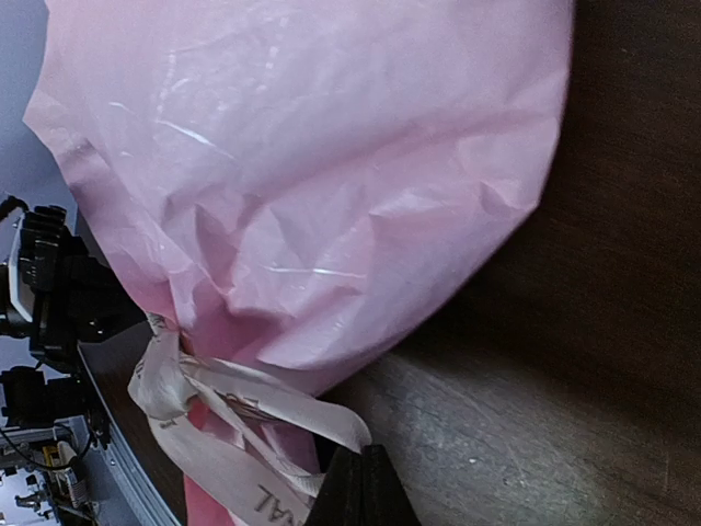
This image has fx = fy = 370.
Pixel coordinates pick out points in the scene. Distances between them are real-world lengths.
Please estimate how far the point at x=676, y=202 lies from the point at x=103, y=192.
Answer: 23.1 centimeters
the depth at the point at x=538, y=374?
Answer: 11.6 centimeters
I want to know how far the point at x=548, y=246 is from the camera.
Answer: 11.6 centimeters
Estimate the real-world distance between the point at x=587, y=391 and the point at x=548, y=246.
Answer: 5.3 centimeters
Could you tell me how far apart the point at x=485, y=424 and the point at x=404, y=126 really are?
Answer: 11.0 centimeters
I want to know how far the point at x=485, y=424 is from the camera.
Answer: 12.6 centimeters
